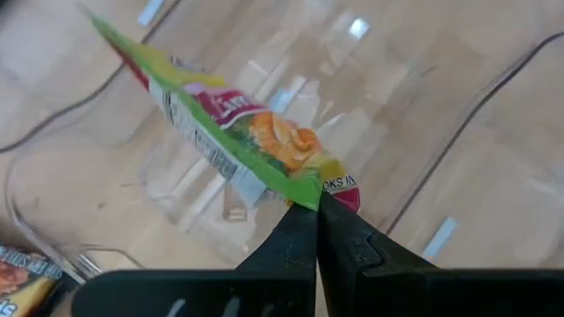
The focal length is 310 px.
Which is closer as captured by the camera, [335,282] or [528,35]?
[335,282]

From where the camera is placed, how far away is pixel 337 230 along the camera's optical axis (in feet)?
0.24

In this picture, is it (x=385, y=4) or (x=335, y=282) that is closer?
(x=335, y=282)

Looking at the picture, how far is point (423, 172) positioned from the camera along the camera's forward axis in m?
0.25

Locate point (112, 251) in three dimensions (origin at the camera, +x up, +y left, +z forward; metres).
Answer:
(-0.075, 0.135, 0.247)

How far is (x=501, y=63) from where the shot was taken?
0.26 metres

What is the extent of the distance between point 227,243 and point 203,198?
4.1 centimetres

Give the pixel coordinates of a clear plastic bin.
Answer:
[478,117]

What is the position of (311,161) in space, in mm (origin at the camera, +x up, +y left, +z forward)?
(-1, -10, 107)

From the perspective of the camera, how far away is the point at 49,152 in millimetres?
250

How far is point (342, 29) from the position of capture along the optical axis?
25.8 centimetres

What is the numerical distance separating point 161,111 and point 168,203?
75 mm

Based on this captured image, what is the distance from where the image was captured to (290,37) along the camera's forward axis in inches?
10.11

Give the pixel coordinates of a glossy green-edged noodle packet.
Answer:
(256, 139)

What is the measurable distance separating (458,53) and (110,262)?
1.099ft

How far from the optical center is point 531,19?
0.26 meters

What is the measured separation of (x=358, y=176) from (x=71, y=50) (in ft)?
0.85

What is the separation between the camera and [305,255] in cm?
6.3
